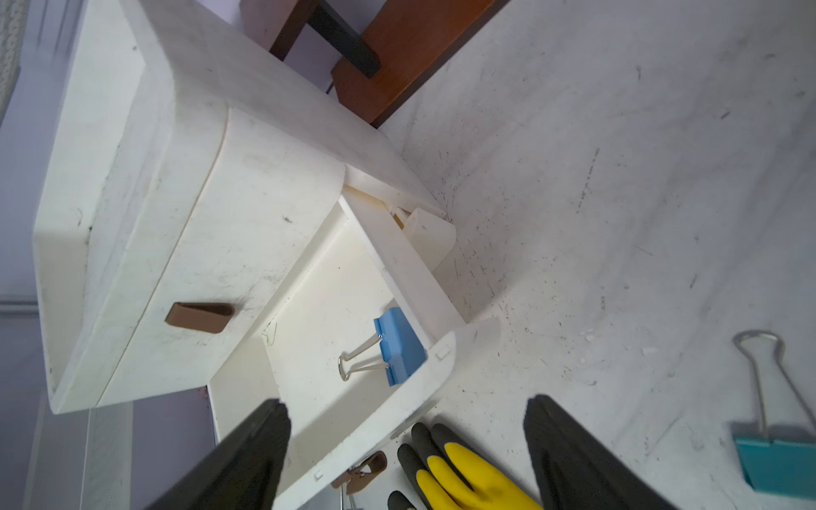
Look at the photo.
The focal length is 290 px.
What's the distance from the claw tips to the glove?
a. 21.8 centimetres
b. 49.4 centimetres
c. 32.8 centimetres
=> a.
